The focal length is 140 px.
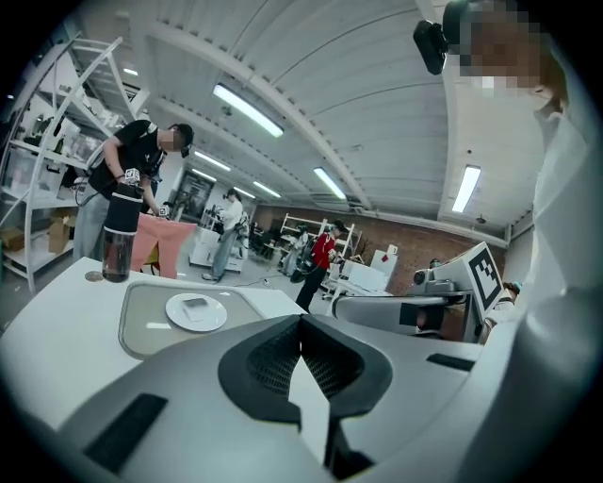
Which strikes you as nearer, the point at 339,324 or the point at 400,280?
the point at 339,324

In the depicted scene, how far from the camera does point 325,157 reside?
8.071 feet

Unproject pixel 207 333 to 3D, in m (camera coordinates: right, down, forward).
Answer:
(-0.208, 0.207, 0.256)

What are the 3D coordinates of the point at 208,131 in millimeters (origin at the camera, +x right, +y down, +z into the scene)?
(-2165, -2621, 2542)

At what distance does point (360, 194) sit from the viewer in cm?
343.2

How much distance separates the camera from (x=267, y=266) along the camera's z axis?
13.367 ft

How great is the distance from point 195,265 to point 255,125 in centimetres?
295.8

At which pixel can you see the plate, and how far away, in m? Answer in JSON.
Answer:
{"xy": [197, 313], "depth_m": 0.297}

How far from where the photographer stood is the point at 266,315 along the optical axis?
43.9cm

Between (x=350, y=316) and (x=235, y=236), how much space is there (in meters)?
2.345

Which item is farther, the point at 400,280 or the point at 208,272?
the point at 400,280

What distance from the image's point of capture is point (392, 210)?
3.757 metres

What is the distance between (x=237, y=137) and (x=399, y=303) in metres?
4.167

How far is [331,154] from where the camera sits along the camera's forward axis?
2.424 meters

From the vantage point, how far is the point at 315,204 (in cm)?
495.7

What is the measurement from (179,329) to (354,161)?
10.673ft

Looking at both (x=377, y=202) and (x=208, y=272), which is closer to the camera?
(x=208, y=272)

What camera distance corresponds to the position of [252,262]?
387.4cm
